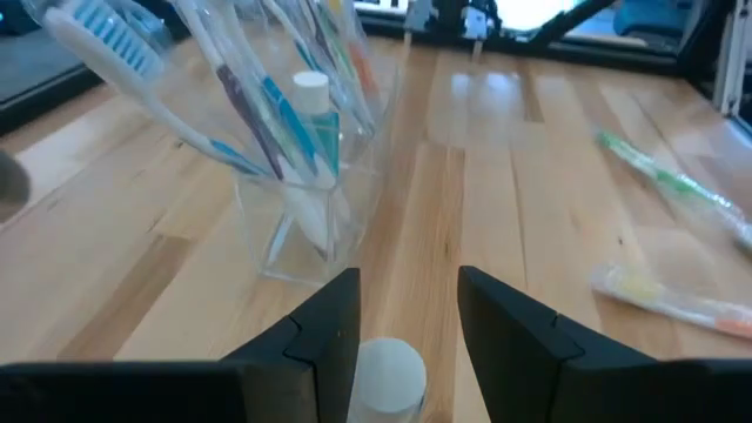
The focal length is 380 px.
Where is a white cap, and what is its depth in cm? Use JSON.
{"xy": [311, 81], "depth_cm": 23.3}
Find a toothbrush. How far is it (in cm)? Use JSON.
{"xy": [85, 24], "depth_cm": 10.7}
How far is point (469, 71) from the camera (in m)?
0.516
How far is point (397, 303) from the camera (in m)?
0.233
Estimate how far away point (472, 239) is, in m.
0.278
